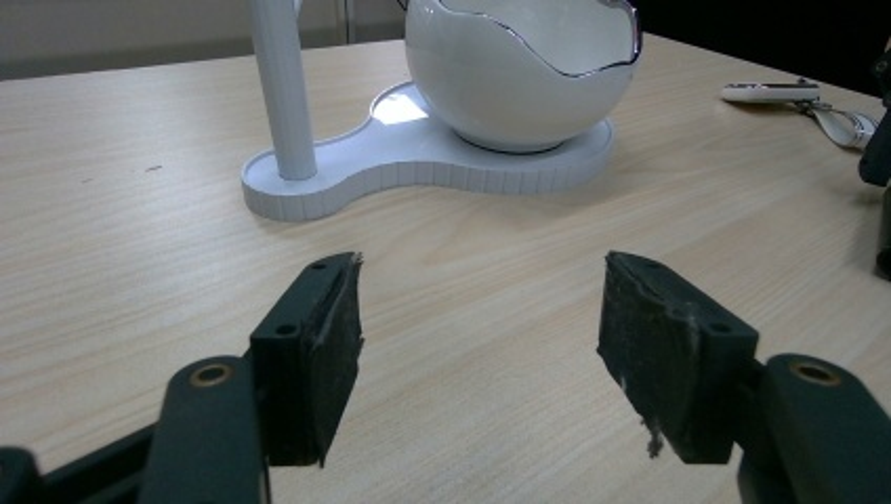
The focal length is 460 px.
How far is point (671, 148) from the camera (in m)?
0.33
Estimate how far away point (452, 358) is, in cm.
17.2
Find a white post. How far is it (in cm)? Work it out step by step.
Position in the image: (274, 76)
Edges: (264, 91), (303, 87)
Size in pixels = sqrt((303 - 264)**2 + (91 - 87)**2) = 39 px
Actual size ~ 1.8 cm
Depth = focal length * actual size / size in pixels = 460 * 1.8 / 39 = 21.2 cm
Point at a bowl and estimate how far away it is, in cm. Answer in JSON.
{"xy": [524, 64], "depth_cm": 21.5}
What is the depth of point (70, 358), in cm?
15.9
